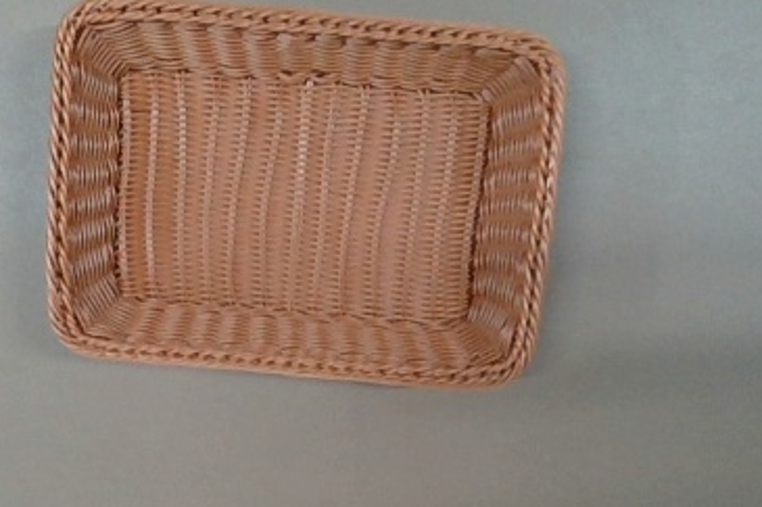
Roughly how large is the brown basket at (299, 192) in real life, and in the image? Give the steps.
True size ~ 34.5 cm
Opposite edges: (51, 170), (552, 214)
Size in pixels = sqrt((552 - 51)**2 + (214 - 170)**2) = 503 px
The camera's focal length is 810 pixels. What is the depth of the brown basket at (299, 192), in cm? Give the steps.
Distance = focal length * true size / size in pixels = 810 * 34.5 / 503 = 55.6 cm
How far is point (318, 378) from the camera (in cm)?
63.7
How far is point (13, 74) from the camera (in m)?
0.603
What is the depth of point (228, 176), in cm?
61.4
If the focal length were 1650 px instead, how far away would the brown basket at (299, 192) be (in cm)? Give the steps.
Distance = focal length * true size / size in pixels = 1650 * 34.5 / 503 = 113.2 cm
